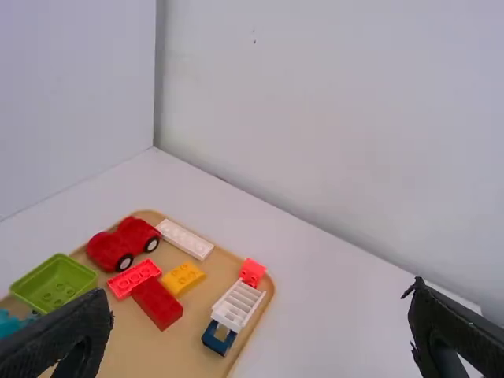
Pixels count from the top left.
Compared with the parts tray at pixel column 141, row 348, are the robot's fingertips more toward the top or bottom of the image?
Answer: top
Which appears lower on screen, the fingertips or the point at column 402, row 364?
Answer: the point at column 402, row 364
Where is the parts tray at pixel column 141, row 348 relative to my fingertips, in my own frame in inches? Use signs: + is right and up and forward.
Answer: [-5.4, -9.6, 6.6]
